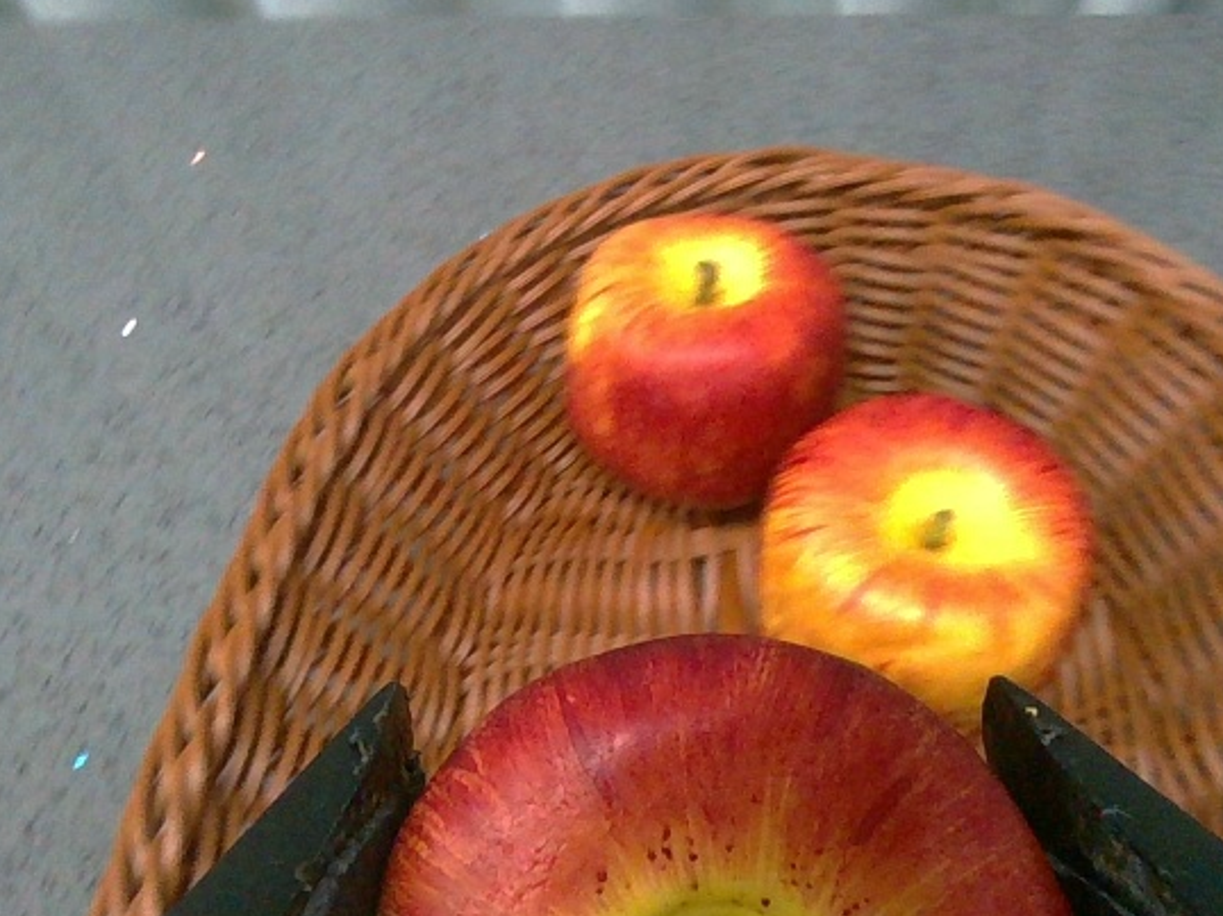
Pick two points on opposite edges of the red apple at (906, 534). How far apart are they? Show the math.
Real size ≈ 6.2 cm
Opposite edges: (777, 472), (1076, 616)
Size in the image = √((1076 - 777)² + (616 - 472)²) = 332 px
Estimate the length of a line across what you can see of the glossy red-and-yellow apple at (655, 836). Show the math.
Real size ≈ 5.5 cm
Opposite edges: (398, 836), (1033, 836)
Size in the image = 1033 - 398 = 635 px
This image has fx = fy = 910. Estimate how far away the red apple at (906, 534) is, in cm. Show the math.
Distance = focal length · real size / size in the image = 910 · 6.2 / 332 = 17.0 cm
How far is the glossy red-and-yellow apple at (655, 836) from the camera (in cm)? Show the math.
Distance = focal length · real size / size in the image = 910 · 5.5 / 635 = 7.9 cm
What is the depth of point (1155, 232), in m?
0.317
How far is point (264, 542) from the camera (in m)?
0.198
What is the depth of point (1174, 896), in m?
0.068
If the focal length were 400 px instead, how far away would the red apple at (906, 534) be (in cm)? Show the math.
Distance = focal length · real size / size in the image = 400 · 6.2 / 332 = 7.5 cm
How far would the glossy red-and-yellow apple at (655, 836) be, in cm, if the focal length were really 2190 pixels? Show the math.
Distance = focal length · real size / size in the image = 2190 · 5.5 / 635 = 19.0 cm
